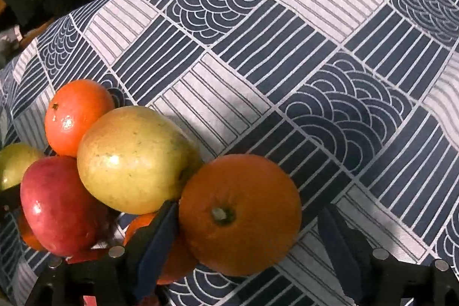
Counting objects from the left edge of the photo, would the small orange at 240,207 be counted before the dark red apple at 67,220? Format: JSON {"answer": "no"}
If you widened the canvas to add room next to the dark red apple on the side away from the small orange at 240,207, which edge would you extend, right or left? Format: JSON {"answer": "left"}
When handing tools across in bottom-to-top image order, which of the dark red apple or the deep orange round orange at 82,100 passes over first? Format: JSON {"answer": "the dark red apple"}
